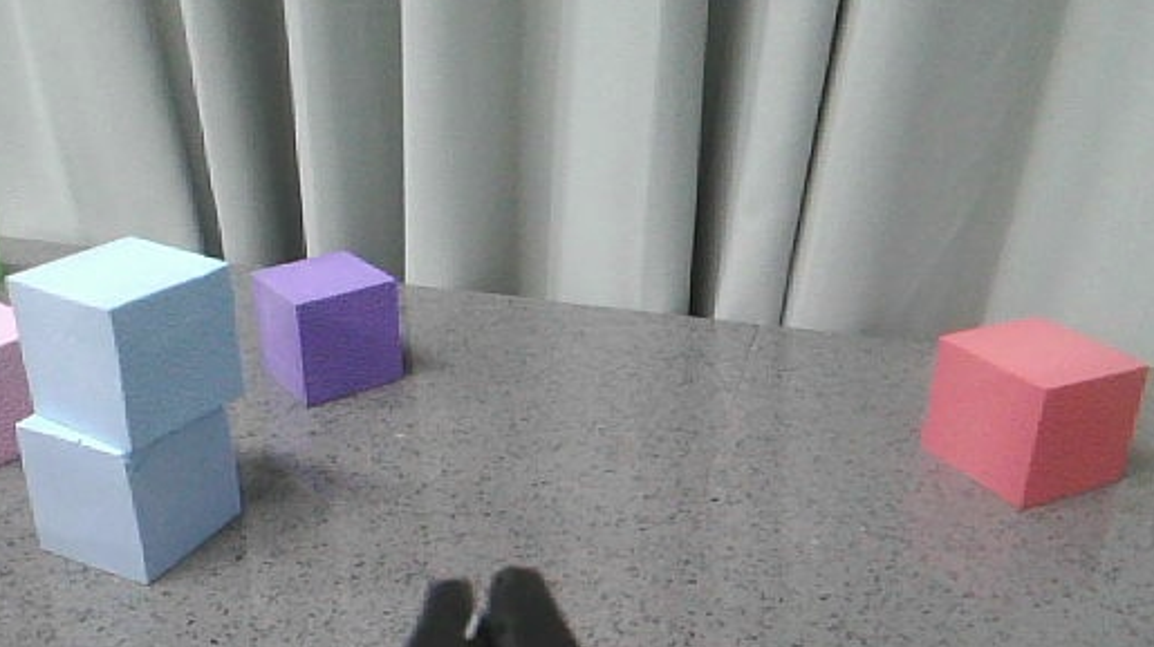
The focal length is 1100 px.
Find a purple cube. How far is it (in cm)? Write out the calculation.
Position in the image: (328, 316)
Endpoints: (318, 257), (341, 394)
Apparent span = sqrt((341 - 318)^2 + (394 - 257)^2) = 139 px
Actual span ≈ 7.8 cm
Distance = focal length * actual span / apparent span = 1100 * 7.8 / 139 = 61.7 cm
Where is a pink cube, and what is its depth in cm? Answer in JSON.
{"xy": [1036, 399], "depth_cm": 46.6}
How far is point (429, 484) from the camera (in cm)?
51.5
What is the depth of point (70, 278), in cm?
42.7
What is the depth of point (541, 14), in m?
0.673
